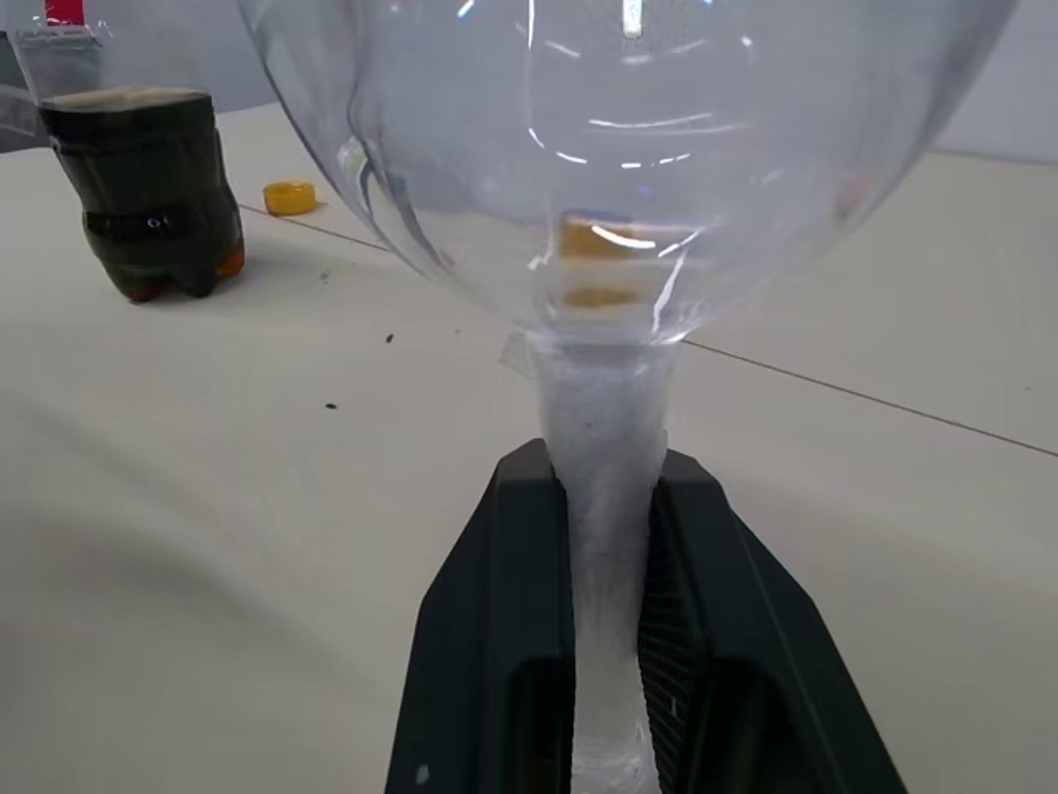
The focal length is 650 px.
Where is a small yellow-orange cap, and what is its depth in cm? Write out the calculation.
Pixel: (293, 196)
Edge pixels: (263, 199), (318, 199)
Size in the image = 318 - 263 = 55 px
Physical size ≈ 3.2 cm
Distance from the camera = focal length × physical size / size in the image = 650 × 3.2 / 55 = 37.8 cm
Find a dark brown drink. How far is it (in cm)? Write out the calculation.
Pixel: (152, 191)
Edge pixels: (120, 89), (171, 289)
Size in the image = √((171 - 120)² + (289 - 89)²) = 206 px
Physical size ≈ 8.8 cm
Distance from the camera = focal length × physical size / size in the image = 650 × 8.8 / 206 = 27.8 cm
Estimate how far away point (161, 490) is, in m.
0.188
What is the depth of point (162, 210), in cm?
27.6
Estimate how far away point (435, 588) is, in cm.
6.6
